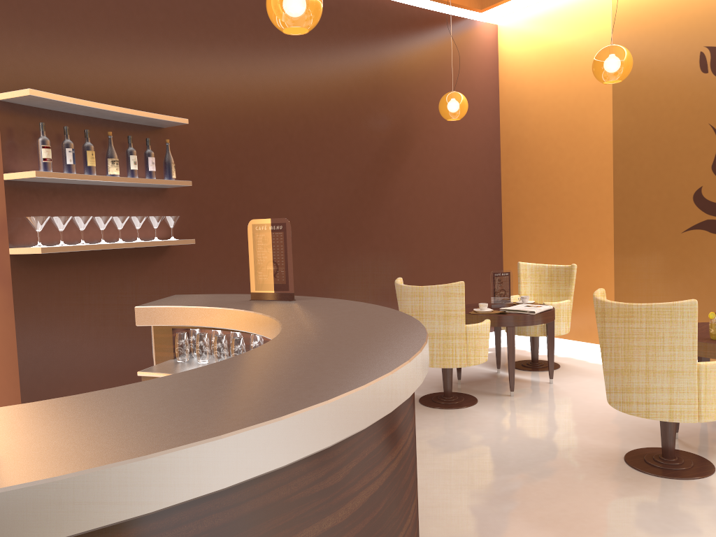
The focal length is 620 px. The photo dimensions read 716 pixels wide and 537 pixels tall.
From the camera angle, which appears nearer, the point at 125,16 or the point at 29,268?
the point at 29,268

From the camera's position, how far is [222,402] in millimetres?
1314

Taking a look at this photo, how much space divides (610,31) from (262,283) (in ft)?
16.3

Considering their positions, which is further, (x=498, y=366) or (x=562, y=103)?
(x=562, y=103)

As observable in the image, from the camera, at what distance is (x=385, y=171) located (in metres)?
6.51

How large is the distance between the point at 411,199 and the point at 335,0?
2147 millimetres

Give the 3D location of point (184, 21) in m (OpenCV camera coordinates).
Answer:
(-1.33, -1.90, 4.76)

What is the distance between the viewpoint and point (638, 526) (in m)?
2.92

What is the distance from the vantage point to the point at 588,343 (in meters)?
6.84

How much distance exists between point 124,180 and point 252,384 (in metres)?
2.96

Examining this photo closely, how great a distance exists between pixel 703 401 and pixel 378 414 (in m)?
2.55

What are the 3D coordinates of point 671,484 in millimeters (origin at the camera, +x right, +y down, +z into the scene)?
(1694, 1169, 3350)

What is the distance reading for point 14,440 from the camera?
3.66ft

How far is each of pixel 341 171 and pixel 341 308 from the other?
11.7 ft

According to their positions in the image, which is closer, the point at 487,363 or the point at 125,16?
the point at 125,16

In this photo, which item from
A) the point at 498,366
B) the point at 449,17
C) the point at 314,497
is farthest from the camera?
the point at 449,17

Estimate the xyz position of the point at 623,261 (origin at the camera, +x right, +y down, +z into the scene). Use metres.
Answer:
(2.70, -0.07, 6.30)

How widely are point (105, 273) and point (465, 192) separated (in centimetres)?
435

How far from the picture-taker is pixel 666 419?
10.9ft

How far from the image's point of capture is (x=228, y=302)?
123 inches

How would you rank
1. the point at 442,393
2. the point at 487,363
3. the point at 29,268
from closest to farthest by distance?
the point at 29,268 → the point at 442,393 → the point at 487,363

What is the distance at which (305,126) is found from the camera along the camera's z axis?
579 cm

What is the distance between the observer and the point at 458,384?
5.59 m
